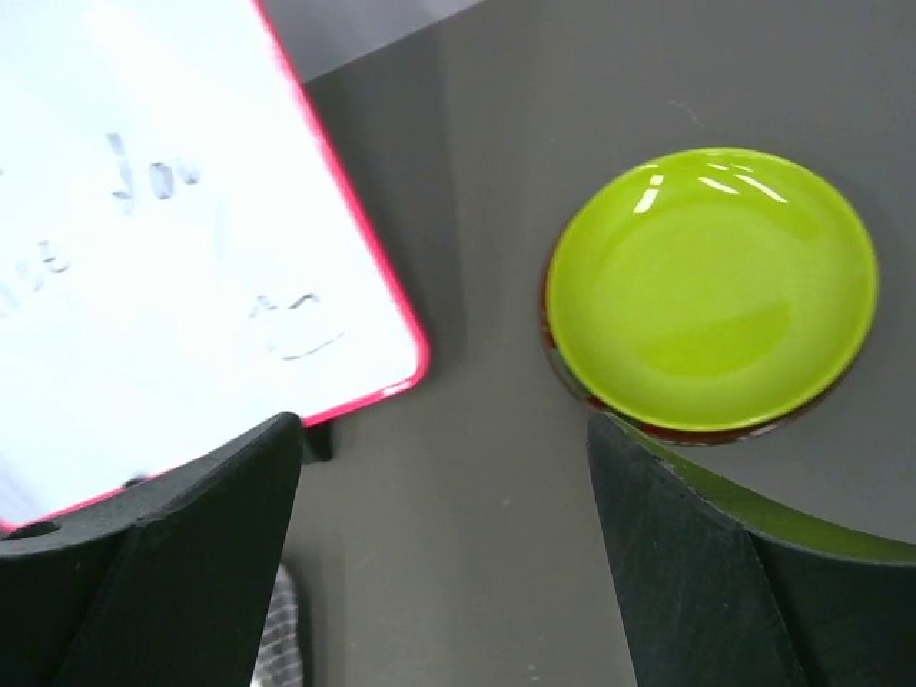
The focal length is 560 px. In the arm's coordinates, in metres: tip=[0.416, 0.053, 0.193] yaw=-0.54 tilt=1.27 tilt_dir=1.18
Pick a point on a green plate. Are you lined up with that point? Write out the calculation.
Green plate: at (712, 286)
Spot straight below the gripper: (585, 493)
Error right in the image ≈ 0.077 m
Error up in the image ≈ 0.099 m
Image right, in the arm's axes = (cos(yaw), sin(yaw)) = (cos(-0.54), sin(-0.54)) = (0.858, -0.514)
Image up, in the arm's axes = (-sin(yaw), cos(yaw)) = (0.514, 0.858)
Move = error right × image right + error up × image up = 0.077 × (0.858, -0.514) + 0.099 × (0.514, 0.858) = (0.117, 0.045) m
Goal = tip + move = (0.416, 0.053) + (0.117, 0.045) = (0.533, 0.098) m
Distance to move = √(0.117² + 0.045²) = 0.125 m
Lined up (within 0.02 m)? 0.125 ≥ 0.02, so no
